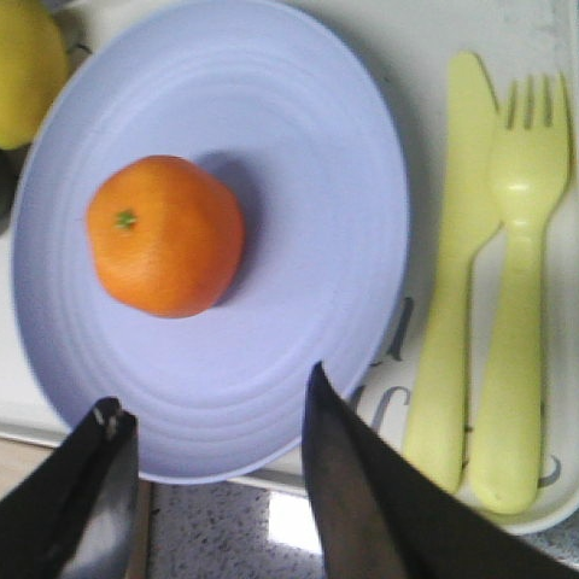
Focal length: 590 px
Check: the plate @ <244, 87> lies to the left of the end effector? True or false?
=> False
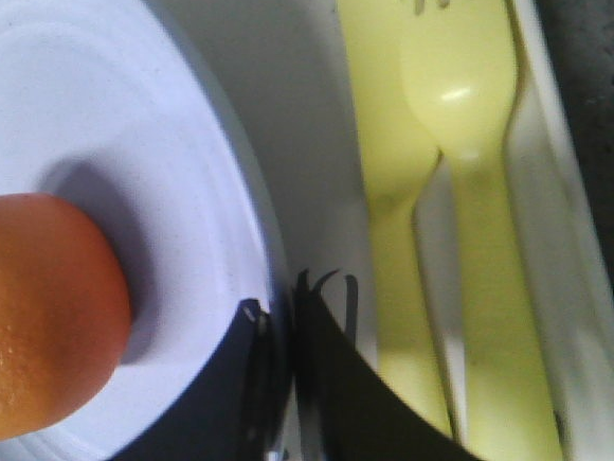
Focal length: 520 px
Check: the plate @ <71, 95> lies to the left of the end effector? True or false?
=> True
